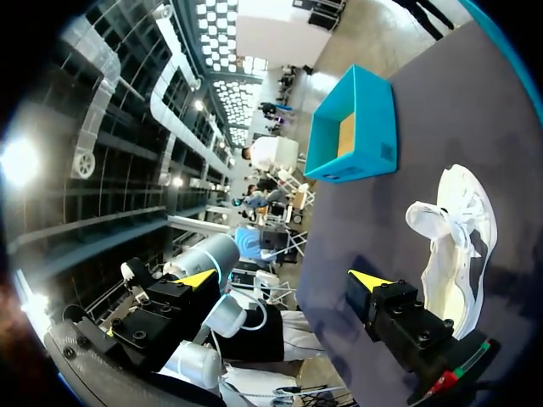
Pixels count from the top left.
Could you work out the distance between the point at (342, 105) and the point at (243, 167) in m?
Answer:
6.75m
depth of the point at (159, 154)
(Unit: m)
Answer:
5.01m
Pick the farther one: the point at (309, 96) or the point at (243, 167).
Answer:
the point at (243, 167)
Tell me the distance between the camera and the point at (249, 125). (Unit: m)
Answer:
6.67m
